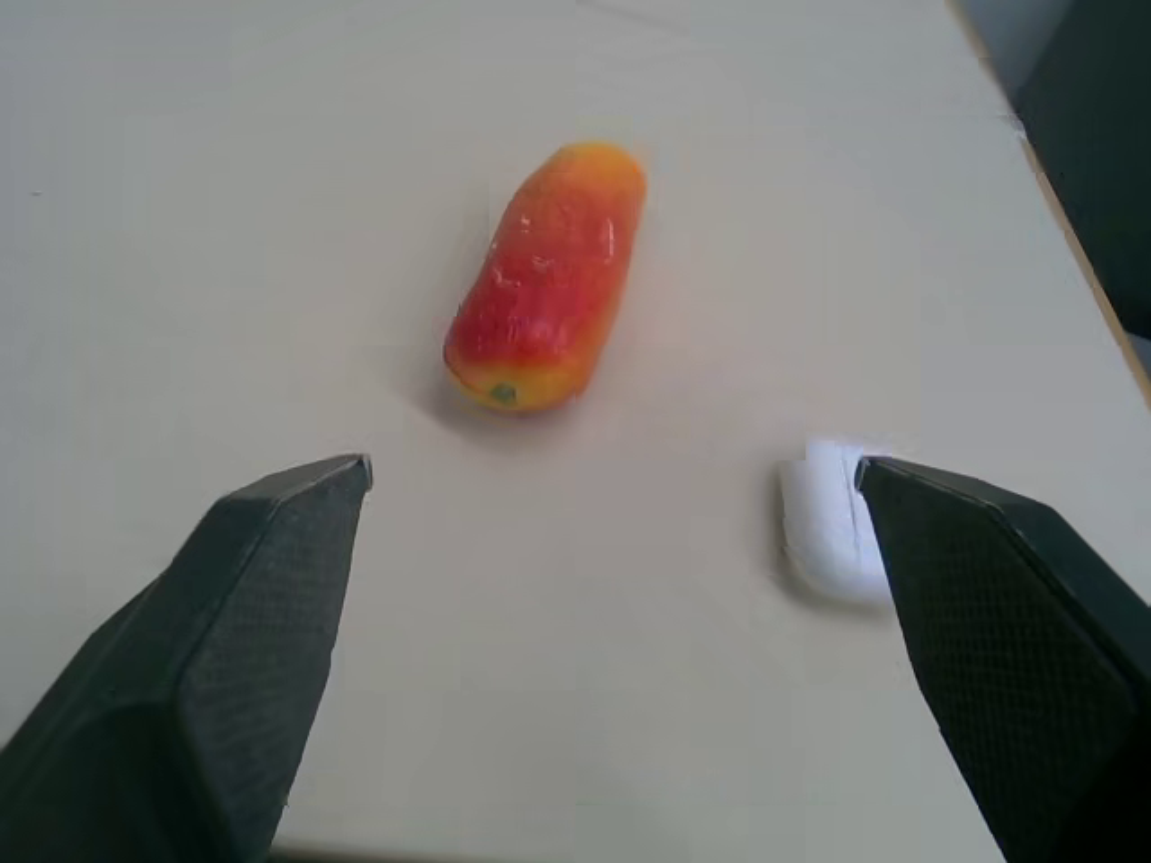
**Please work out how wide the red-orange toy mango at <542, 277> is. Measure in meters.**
roughly 0.048 m

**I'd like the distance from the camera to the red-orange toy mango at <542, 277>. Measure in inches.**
roughly 8.9 in

